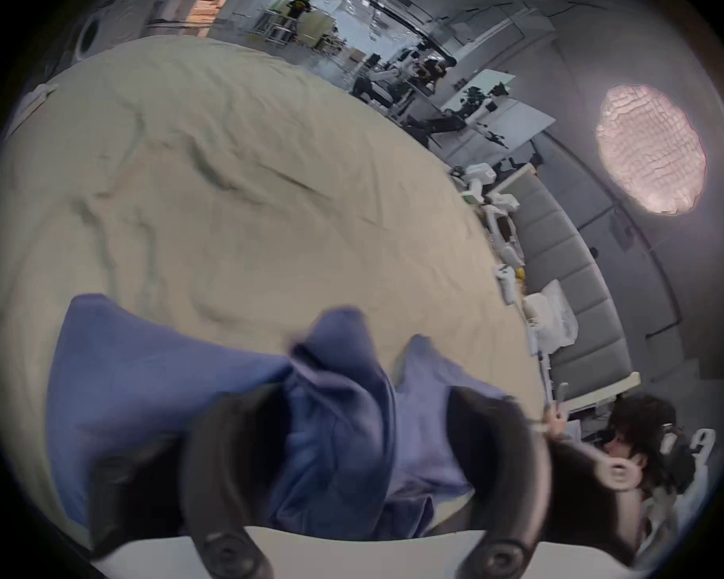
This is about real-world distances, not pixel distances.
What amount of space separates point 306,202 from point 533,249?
1027 millimetres

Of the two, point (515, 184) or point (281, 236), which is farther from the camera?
point (515, 184)

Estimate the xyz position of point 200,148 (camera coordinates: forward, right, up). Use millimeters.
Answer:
(161, -166, 144)

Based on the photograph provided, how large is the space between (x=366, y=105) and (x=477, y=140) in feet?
9.589

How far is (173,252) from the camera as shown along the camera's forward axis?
0.390ft

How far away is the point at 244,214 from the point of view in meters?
0.169

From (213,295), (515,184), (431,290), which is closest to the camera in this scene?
(213,295)

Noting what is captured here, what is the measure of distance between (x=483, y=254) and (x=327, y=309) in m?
0.559

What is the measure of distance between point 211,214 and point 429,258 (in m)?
0.297

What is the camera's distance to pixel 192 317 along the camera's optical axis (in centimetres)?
11.4

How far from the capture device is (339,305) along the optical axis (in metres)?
0.193

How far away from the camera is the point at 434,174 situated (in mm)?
665

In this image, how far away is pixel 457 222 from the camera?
55.0cm

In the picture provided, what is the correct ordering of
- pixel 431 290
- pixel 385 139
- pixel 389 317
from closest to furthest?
1. pixel 389 317
2. pixel 431 290
3. pixel 385 139

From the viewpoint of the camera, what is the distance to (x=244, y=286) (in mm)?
147

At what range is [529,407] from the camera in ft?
1.299

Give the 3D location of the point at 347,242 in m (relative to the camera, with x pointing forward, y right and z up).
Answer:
(0.235, -0.016, 0.050)

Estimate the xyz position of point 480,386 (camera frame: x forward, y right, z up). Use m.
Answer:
(0.278, 0.172, -0.141)

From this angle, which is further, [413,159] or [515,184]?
[515,184]

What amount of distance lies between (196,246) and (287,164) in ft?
0.514

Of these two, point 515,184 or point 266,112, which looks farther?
point 515,184

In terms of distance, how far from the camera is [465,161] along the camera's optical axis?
8.659ft

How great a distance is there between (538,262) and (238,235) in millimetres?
1080
